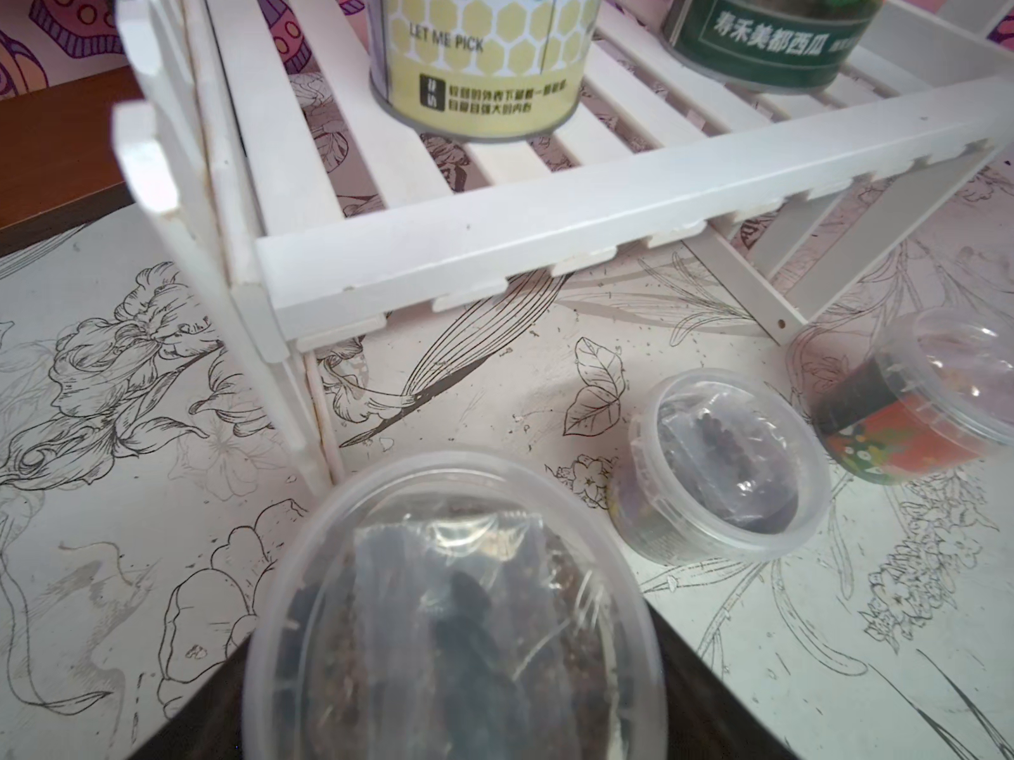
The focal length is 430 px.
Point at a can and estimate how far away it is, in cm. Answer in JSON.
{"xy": [476, 69], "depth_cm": 11.7}
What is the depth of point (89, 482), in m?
0.200
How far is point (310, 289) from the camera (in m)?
0.084
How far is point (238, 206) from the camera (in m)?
0.088
